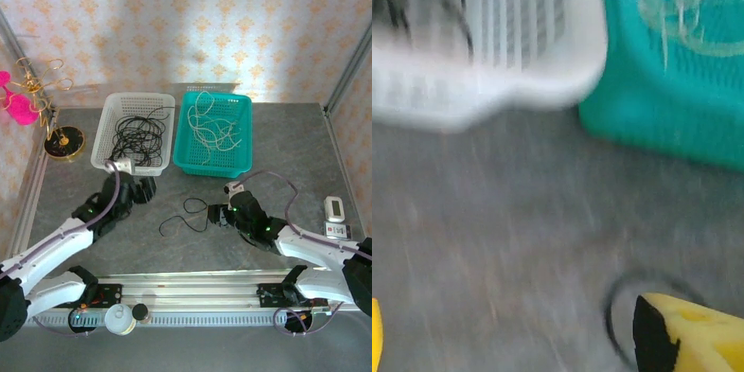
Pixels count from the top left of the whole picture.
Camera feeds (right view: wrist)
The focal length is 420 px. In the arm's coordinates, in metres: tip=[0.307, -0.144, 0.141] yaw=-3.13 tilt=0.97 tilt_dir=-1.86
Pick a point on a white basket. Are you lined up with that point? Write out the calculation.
White basket: pixel (515, 88)
Where the gripper would land, going straight down: (400, 345)
Gap right in the picture ≈ 0.017 m
Gap up in the picture ≈ 0.087 m
Picture right, in the arm's axes = (cos(yaw), sin(yaw)) = (cos(-3.13), sin(-3.13)) = (-1.000, -0.012)
Picture up, in the arm's axes = (-sin(yaw), cos(yaw)) = (0.012, -1.000)
Move = gap right · picture right + gap up · picture up = 0.017 · (-1.000, -0.012) + 0.087 · (0.012, -1.000) = (-0.016, -0.087) m
Target = tip + move = (0.307, -0.144) + (-0.016, -0.087) = (0.291, -0.231) m
Distance to move = √((-0.016)² + (-0.087)²) = 0.088 m
Lined up (within 0.02 m)? 0.088 ≥ 0.02, so no
